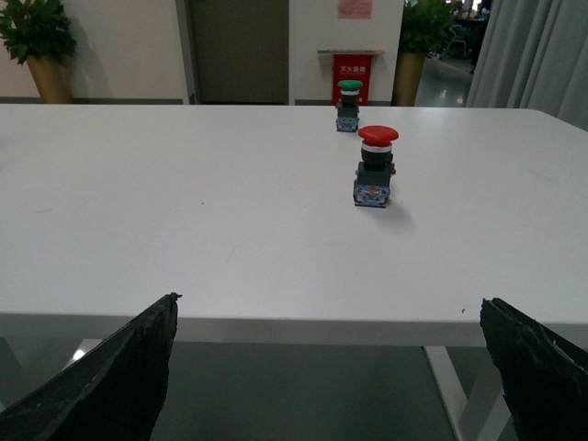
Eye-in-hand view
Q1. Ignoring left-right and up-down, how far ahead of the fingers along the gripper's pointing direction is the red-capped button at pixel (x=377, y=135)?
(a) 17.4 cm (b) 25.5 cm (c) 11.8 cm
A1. (b) 25.5 cm

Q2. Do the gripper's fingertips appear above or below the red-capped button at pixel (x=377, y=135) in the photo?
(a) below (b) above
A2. (a) below

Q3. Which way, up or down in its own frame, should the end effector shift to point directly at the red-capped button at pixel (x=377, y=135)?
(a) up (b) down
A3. (b) down

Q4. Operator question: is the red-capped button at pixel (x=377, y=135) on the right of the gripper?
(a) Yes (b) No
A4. (a) Yes

